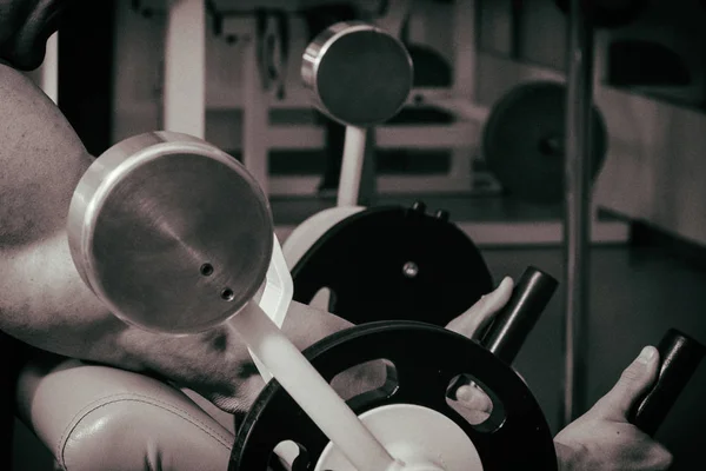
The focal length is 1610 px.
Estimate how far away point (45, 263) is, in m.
1.430
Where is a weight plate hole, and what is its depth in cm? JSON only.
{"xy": [366, 382], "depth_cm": 151.7}
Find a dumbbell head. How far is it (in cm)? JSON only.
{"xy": [171, 233], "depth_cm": 120.5}
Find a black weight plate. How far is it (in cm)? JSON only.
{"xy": [384, 260], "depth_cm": 205.0}
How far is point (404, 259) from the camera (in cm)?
206.9
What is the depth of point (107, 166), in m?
1.202
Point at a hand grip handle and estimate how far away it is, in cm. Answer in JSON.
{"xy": [667, 379], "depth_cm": 164.7}
